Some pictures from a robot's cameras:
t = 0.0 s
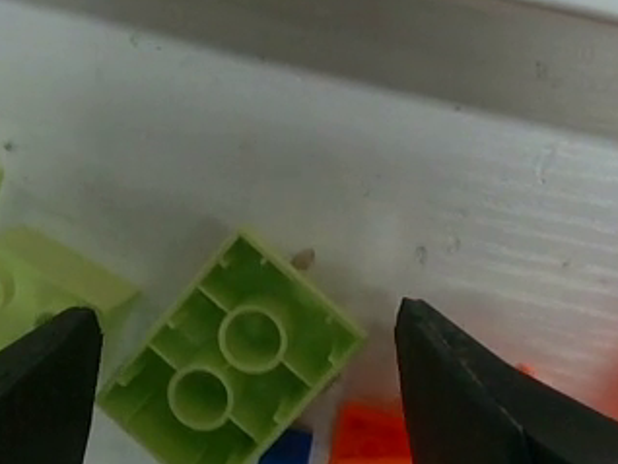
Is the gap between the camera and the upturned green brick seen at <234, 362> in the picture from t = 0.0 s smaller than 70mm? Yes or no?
No

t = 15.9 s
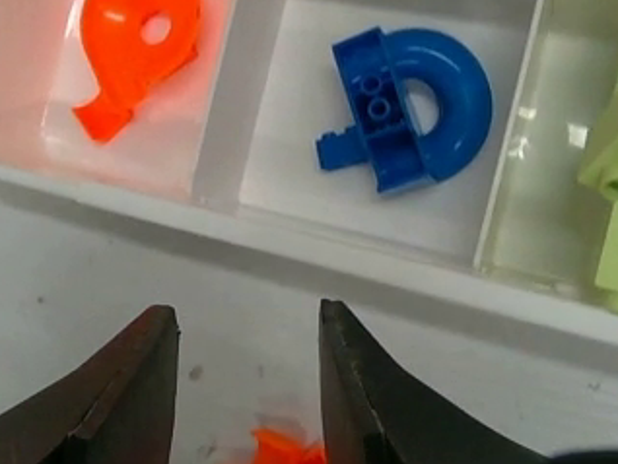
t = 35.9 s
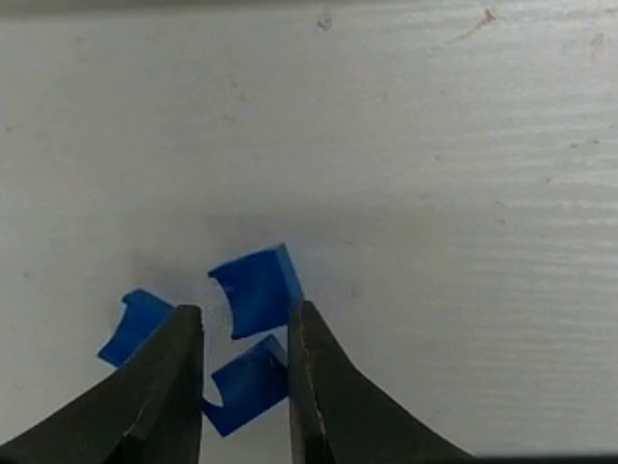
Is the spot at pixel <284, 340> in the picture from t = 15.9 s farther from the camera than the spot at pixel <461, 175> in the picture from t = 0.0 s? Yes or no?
Yes

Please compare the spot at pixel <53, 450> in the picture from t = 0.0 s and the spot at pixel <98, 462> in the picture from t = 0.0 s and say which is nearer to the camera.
The spot at pixel <53, 450> in the picture from t = 0.0 s

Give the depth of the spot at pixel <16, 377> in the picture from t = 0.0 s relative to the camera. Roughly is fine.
102mm

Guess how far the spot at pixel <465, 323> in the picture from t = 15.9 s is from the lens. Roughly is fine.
241mm

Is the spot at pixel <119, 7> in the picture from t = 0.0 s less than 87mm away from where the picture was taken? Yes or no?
No

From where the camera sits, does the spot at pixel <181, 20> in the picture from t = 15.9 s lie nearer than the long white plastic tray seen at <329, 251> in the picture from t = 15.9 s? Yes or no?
No

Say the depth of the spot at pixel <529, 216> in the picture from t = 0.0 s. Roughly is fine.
155mm

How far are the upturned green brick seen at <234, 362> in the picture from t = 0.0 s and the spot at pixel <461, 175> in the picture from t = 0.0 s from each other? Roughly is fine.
58mm

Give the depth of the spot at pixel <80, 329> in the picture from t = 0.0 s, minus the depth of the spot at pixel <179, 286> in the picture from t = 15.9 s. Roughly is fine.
-140mm

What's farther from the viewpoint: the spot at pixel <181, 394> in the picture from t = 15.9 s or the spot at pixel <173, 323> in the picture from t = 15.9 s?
The spot at pixel <181, 394> in the picture from t = 15.9 s

